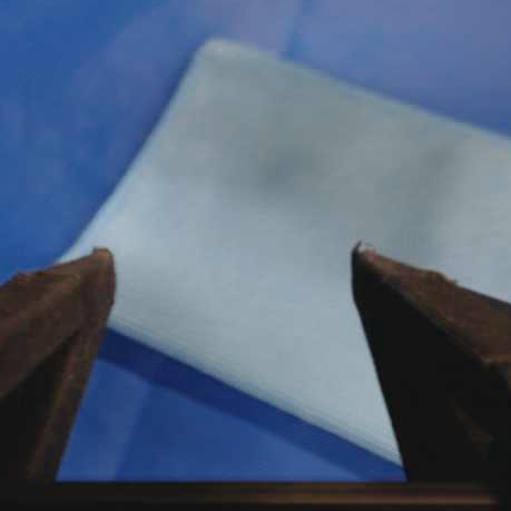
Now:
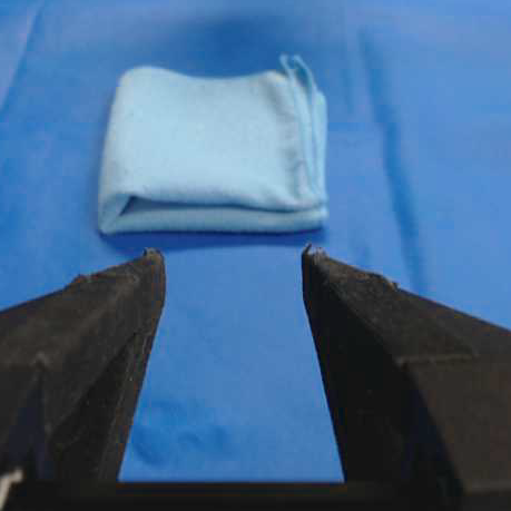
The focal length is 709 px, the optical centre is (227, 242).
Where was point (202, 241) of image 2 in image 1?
out of view
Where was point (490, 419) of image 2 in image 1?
on the gripper
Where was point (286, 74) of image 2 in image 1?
out of view
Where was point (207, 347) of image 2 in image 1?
out of view
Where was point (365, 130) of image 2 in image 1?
out of view
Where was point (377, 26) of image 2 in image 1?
out of view
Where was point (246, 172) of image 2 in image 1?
out of view
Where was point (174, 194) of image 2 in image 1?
out of view
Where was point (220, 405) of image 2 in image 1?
out of view
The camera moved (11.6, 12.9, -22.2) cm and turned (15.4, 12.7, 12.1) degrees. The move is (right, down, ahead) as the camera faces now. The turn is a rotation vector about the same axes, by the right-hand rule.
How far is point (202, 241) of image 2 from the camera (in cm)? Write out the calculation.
In image 1: out of view, so can't triangulate
Depth ≈ 42.3 cm
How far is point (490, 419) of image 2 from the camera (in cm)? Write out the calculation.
In image 1: it moves with the camera, so can't triangulate
Depth ≈ 8.7 cm
